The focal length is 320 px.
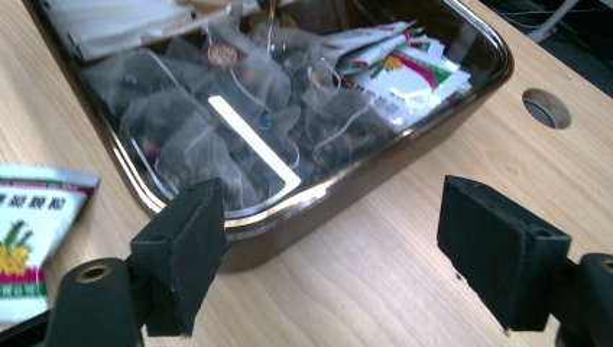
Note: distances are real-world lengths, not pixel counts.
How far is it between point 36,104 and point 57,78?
0.077ft

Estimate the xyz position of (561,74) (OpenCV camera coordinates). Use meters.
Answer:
(0.269, -0.104, 0.328)

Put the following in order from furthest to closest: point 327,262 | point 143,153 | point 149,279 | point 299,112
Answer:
1. point 327,262
2. point 299,112
3. point 143,153
4. point 149,279

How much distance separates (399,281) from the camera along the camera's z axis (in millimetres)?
188

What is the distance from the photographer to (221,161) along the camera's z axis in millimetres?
142

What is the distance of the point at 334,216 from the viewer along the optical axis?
0.652 feet

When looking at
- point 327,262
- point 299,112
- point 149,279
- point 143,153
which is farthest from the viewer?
point 327,262

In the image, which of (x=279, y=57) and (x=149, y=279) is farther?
(x=279, y=57)

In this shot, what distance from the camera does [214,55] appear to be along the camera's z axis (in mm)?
166

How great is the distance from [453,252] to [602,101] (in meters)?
0.358

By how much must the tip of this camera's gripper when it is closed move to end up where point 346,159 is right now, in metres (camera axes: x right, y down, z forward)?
(0.012, -0.014, 0.053)

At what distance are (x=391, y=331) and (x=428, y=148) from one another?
0.409ft

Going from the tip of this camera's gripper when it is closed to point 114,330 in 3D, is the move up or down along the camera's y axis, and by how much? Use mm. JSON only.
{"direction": "down", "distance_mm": 17}

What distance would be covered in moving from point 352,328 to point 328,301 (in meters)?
0.019

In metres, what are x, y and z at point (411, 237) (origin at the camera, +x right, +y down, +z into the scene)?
(0.068, 0.042, 0.203)

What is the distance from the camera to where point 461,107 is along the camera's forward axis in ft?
0.605

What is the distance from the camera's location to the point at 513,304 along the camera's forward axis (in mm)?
68

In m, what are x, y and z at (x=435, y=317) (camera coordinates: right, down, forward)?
(0.076, 0.084, 0.182)

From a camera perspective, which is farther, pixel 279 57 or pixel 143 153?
pixel 279 57

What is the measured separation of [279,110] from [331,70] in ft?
0.150

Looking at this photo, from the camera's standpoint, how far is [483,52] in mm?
231

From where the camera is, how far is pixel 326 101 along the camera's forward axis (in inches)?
6.72

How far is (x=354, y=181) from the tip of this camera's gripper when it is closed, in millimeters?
40

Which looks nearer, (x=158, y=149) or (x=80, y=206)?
(x=158, y=149)

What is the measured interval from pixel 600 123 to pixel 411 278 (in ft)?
0.882

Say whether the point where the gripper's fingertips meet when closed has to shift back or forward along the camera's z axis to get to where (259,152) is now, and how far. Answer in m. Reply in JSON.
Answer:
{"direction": "forward", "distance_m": 0.040}

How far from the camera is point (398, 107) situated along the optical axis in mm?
194
